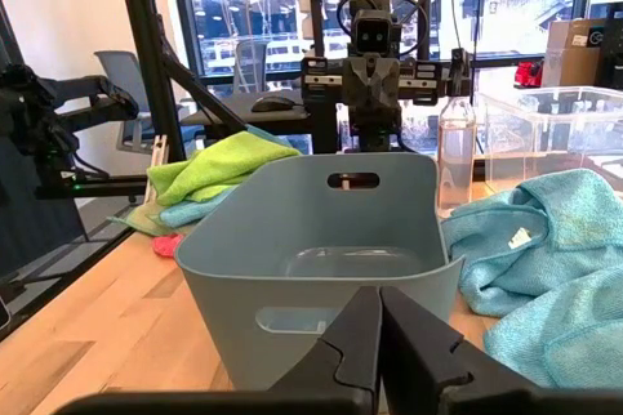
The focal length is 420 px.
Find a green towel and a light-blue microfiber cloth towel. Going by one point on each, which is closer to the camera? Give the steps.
Green towel: pixel (194, 179), depth ≈ 57.2 cm
Light-blue microfiber cloth towel: pixel (551, 231), depth ≈ 37.4 cm
Comparison: 37.4 < 57.2
Answer: light-blue microfiber cloth towel
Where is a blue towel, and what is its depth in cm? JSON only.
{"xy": [187, 212], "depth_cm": 54.9}
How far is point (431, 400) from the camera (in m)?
0.06
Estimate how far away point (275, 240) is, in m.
0.46
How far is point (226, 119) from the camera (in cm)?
72.2
